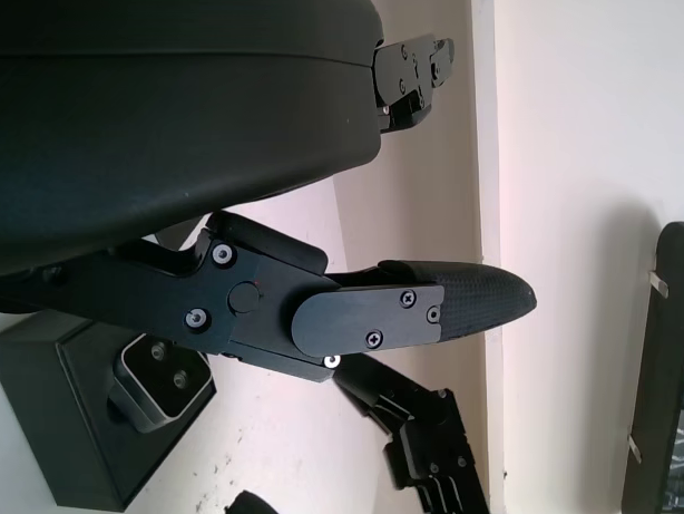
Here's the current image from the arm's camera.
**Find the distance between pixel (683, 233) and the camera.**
around 48 cm

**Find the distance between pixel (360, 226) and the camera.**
around 58 cm

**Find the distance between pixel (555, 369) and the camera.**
around 60 cm

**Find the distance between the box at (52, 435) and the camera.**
around 16 cm

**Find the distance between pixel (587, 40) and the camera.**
around 44 cm

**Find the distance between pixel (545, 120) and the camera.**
around 48 cm

